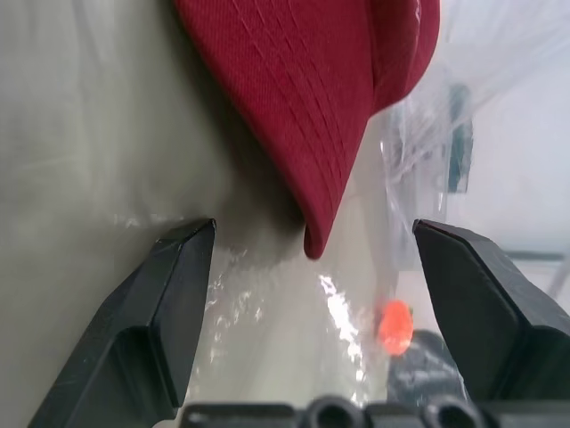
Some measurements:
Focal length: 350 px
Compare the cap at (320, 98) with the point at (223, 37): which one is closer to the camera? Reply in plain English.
The point at (223, 37).
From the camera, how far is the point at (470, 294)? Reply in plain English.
2.9 inches from the camera.
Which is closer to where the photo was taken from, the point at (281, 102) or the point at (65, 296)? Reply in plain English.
The point at (65, 296), it seems.
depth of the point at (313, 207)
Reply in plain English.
4.5 inches from the camera.
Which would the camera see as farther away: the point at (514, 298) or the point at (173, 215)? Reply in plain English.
The more distant is the point at (173, 215).
